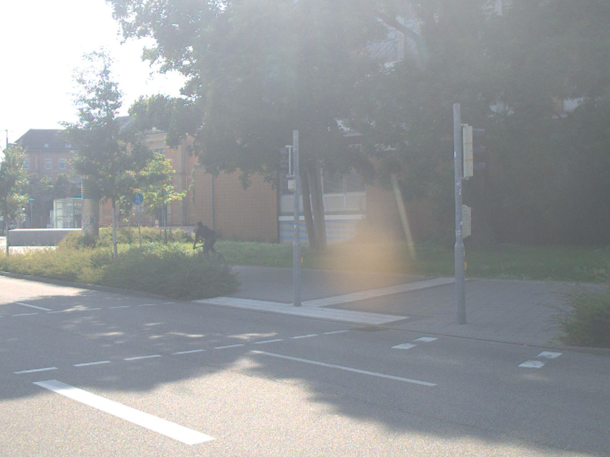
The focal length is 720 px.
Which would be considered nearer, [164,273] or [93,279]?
[164,273]

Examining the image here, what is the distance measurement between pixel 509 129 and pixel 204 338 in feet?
43.0

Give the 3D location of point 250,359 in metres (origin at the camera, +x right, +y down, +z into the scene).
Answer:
(-0.69, 1.56, 8.92)

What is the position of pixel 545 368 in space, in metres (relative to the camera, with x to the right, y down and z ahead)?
(2.74, 1.52, 8.24)

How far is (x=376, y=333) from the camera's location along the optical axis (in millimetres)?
11133

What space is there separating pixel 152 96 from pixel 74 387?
2297cm

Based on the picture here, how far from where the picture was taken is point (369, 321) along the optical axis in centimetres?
1255

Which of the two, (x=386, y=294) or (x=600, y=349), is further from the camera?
(x=386, y=294)

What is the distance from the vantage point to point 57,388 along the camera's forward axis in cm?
719

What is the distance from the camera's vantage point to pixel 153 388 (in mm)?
7258

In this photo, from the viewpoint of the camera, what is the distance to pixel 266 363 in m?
8.70

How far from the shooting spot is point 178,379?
762cm

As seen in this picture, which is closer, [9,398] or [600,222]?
[9,398]

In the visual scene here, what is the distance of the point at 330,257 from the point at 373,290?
8783 millimetres

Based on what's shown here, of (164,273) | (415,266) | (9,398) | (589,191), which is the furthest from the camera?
(589,191)

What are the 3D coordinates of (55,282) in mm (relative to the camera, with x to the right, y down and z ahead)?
(-8082, 1661, 22968)

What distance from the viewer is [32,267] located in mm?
25169

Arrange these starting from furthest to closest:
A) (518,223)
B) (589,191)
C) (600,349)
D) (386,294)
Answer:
(518,223), (589,191), (386,294), (600,349)

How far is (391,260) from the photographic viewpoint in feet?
74.9

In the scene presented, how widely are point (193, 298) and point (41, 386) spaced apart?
9.53m

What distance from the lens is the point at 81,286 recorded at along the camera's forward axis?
21.3 meters

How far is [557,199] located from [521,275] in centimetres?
1031

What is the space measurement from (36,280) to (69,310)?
10.5 metres
